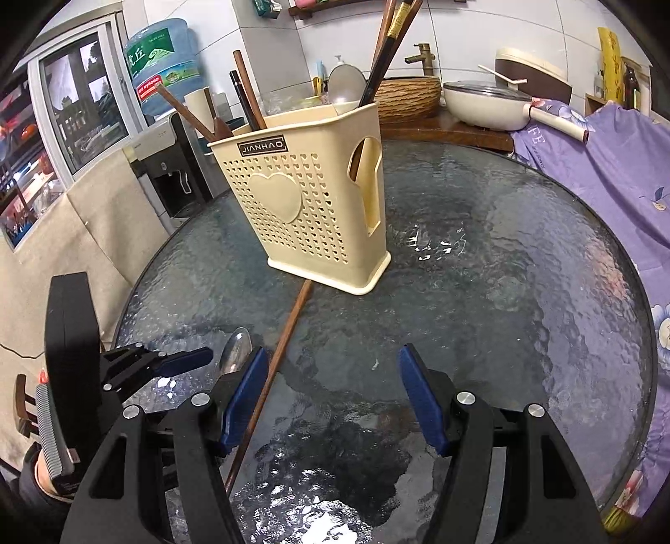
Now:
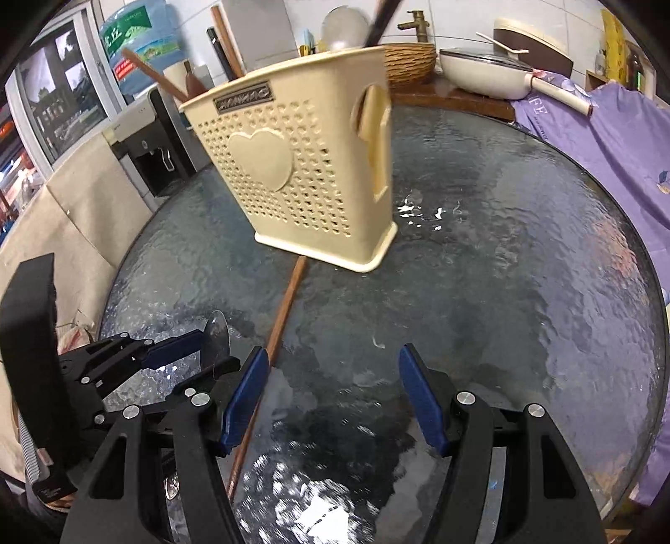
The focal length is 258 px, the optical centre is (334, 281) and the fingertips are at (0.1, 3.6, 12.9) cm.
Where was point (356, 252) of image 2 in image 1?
[353, 277]
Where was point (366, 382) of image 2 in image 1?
[362, 391]
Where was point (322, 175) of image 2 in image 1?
[325, 213]
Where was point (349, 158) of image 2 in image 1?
[346, 201]
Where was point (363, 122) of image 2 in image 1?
[359, 170]
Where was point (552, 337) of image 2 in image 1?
[543, 355]
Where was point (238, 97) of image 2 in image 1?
[258, 144]
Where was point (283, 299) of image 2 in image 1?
[289, 316]
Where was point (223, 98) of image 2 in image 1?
[246, 144]
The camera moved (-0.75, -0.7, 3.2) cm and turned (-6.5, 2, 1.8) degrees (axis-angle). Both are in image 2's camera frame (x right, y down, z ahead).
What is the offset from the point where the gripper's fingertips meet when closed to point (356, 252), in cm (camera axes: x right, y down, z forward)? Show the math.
Match in image 1: (353, 277)
Lens distortion: too large to triangulate
Depth ≈ 19.0 cm
Right of the camera = (x - centre x) * depth / focal length = (356 - 334) * 19.0 / 258 = 1.6 cm
Down from the camera = (y - centre y) * depth / focal length = (252 - 281) * 19.0 / 258 = -2.1 cm
From the fingertips = (right, down, depth) - fingertips = (1.6, -2.1, 19.0) - (0.1, 3.6, 12.9) = (1.5, -5.7, 6.1) cm
Is that point where the fingertips would close? no
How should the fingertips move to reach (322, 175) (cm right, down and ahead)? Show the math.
Match in image 1: (325, 213)
Lens distortion: small
Corrected for the turn = (325, 213) rotated by (6.5, -2, -1.8) degrees = (313, 181)
Disparity in x = 313 - 322 = -9 px, too small to triangulate
Depth ≈ 14.0 cm
Right of the camera ≈ -0.7 cm
Down from the camera ≈ -6.1 cm
From the fingertips = (right, down, depth) - fingertips = (-0.7, -6.1, 14.0) - (0.1, 3.6, 12.9) = (-0.8, -9.7, 1.1) cm
Is that point where the fingertips would close? no
